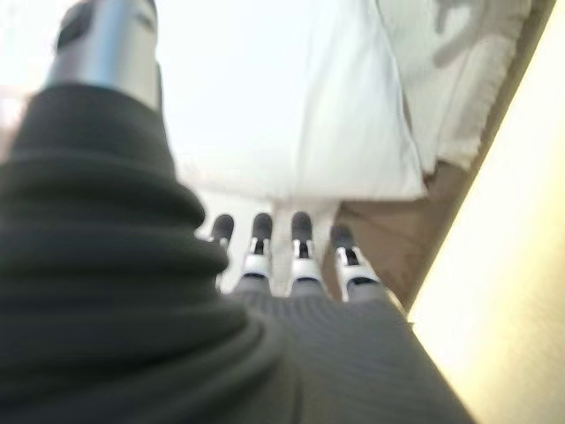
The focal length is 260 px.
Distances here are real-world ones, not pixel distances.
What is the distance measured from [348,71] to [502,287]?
1.632ft

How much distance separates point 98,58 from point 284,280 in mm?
520

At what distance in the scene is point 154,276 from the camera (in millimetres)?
51

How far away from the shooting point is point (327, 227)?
55.2 centimetres

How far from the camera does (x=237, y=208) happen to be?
1.822ft

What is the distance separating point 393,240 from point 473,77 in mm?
276

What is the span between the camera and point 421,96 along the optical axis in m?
0.362

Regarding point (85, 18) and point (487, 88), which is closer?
point (85, 18)

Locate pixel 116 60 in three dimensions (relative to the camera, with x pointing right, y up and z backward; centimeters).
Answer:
(-3.4, 3.7, -6.3)

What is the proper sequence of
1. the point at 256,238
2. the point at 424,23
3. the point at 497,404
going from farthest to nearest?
the point at 497,404 → the point at 424,23 → the point at 256,238

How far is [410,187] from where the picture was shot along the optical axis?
378mm

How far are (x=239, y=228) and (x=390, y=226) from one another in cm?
29.3

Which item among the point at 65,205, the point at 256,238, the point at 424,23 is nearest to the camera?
the point at 65,205

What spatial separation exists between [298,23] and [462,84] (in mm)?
242

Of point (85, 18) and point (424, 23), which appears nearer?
point (85, 18)

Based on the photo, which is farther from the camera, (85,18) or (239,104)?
(239,104)

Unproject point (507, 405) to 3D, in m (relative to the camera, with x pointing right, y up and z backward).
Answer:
(0.468, -0.361, -0.476)

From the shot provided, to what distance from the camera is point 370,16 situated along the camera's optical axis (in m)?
0.329

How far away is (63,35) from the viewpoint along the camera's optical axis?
0.063 m

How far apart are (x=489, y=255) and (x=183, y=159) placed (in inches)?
25.21

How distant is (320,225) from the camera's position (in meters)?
0.541

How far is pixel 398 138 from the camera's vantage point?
1.163 ft

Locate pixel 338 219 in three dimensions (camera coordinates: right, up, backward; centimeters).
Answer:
(16.9, -1.2, -56.1)
